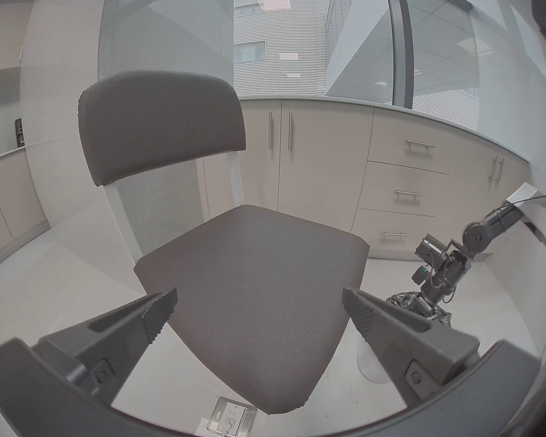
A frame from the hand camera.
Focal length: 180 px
Is the point at x=121, y=132 less than 8.6 cm from the camera?
No
Can you estimate how far the point at x=298, y=245 is from the point at x=396, y=248? No need to be exact. Answer in a sentence.
The 3D distance between the point at x=396, y=248 and the point at x=298, y=245 comes to 80 cm.
Who is nearer to the camera, the point at x=298, y=245 or the point at x=410, y=282? Answer in a sentence.
Of the point at x=298, y=245 and the point at x=410, y=282, the shallower in depth is the point at x=298, y=245.
